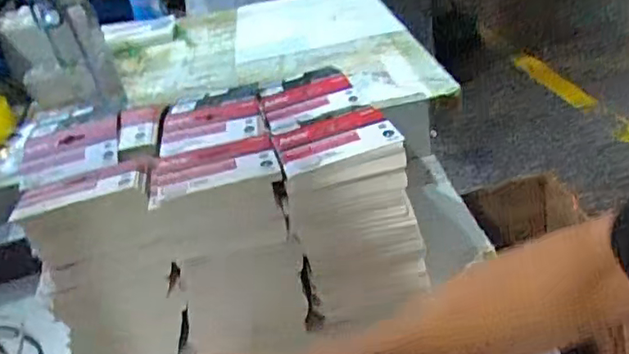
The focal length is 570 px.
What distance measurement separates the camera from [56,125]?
634 millimetres

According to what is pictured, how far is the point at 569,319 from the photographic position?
344 mm

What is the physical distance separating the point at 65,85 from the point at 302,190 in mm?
635

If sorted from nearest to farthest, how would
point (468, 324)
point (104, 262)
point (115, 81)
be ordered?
point (468, 324)
point (104, 262)
point (115, 81)

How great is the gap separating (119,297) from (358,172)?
0.229 metres

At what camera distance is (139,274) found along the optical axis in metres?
0.480

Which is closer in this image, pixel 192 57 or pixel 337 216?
pixel 337 216

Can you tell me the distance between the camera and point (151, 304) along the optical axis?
19.43 inches

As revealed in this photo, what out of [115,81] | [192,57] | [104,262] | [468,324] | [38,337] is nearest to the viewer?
[468,324]

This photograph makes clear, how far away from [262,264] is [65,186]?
182mm

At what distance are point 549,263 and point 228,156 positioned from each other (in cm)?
27.7

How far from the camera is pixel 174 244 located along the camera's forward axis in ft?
1.540

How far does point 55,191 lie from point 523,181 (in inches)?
24.39

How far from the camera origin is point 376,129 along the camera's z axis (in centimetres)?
49.1

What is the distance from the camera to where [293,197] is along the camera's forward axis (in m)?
0.472

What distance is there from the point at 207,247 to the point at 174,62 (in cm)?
72.0

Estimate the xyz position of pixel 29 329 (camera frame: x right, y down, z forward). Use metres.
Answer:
(-0.285, 0.154, 0.577)

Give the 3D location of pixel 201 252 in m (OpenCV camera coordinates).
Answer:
(-0.093, 0.063, 0.474)

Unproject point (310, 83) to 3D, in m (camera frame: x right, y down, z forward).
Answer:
(-0.004, -0.104, 0.637)

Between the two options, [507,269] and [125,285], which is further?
[125,285]

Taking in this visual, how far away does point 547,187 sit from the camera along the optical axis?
830 mm

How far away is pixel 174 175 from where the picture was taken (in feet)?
1.573

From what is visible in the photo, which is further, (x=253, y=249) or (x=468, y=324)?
(x=253, y=249)
